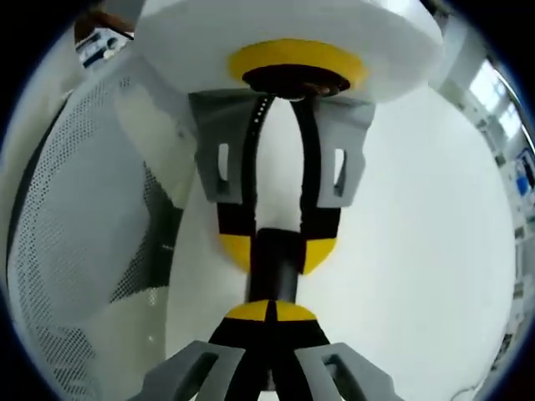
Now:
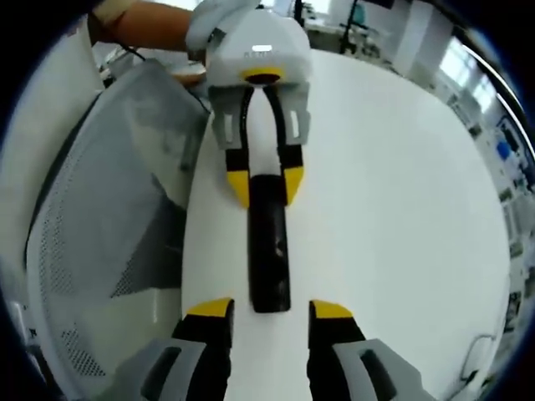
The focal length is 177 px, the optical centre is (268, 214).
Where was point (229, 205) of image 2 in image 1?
[223, 262]
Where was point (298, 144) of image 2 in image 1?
[337, 208]
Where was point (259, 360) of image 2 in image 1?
out of view
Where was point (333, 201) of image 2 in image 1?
[360, 270]
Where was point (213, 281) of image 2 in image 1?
hidden
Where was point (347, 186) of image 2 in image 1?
[380, 249]
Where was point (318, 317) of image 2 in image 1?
on the gripper
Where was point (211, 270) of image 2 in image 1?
[198, 333]
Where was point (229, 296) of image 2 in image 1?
hidden
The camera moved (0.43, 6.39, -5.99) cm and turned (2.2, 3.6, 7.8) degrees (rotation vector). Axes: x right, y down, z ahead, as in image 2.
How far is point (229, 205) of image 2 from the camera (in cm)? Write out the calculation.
Match in image 1: (223, 262)
Lens distortion: small
Corrected for the turn = (223, 262) rotated by (-2.2, -3.6, -7.8) degrees = (218, 277)
Disparity in y = 277 − 205 = 72 px
Pixels from centre = 277 − 214 = 63 px
Depth = (focal length × move down − pixels from centre × move ahead) ÷ disparity = (177 × 6.39 − 63 × (-5.99)) ÷ 72 = (1131.03 − (-377.37)) ÷ 72 = 1508.4 ÷ 72 = 21.0 cm
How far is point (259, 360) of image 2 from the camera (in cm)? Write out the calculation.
Match in image 1: out of view, so can't triangulate
Estimated depth ≈ 14.5 cm
